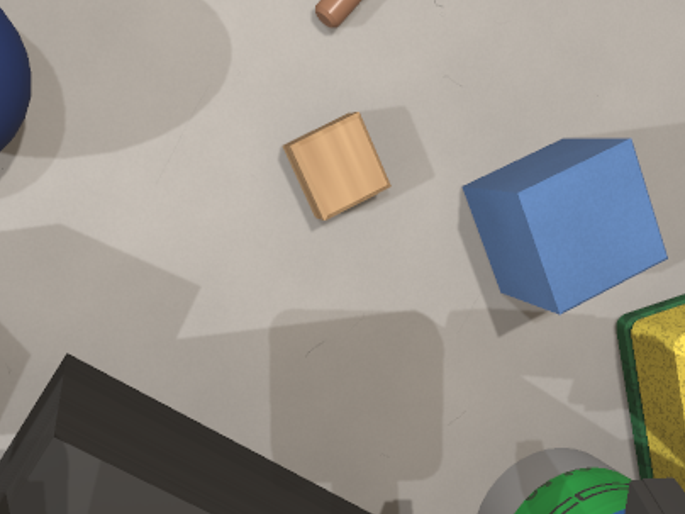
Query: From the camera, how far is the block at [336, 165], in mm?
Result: 192 mm
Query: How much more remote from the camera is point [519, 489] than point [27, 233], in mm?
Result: 35 mm
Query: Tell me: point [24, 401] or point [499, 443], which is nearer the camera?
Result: Point [24, 401]
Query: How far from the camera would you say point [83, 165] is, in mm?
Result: 186 mm
